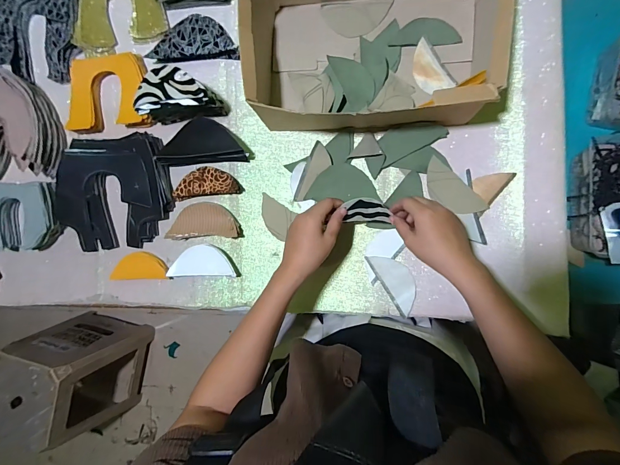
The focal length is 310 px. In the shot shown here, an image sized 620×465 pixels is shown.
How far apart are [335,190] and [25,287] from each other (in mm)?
617

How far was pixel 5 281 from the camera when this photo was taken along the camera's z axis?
599 mm

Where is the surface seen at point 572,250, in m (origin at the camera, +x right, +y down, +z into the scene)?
(0.457, 0.032, 0.544)

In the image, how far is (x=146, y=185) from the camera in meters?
0.532

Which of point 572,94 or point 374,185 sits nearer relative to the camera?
point 374,185

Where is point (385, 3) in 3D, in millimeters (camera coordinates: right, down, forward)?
(117, -356, 488)

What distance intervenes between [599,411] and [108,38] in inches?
33.43

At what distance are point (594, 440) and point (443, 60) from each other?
492 mm

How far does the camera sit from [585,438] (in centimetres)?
28.0

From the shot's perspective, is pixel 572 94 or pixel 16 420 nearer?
pixel 572 94

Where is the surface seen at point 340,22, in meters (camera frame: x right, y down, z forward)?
(0.049, -0.339, 0.504)

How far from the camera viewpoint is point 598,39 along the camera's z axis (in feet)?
1.875

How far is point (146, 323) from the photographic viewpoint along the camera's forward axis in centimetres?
130.1

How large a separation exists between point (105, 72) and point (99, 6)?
11.8cm

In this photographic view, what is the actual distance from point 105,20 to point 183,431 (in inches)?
26.32

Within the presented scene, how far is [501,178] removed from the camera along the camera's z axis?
0.459 metres

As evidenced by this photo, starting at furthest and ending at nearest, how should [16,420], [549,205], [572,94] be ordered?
[16,420], [572,94], [549,205]

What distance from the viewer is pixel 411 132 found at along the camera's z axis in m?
0.476

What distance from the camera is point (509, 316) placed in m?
0.340

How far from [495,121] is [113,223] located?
652mm

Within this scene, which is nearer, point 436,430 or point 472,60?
point 436,430

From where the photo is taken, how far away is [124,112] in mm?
542

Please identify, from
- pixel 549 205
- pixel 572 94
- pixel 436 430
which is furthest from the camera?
pixel 572 94
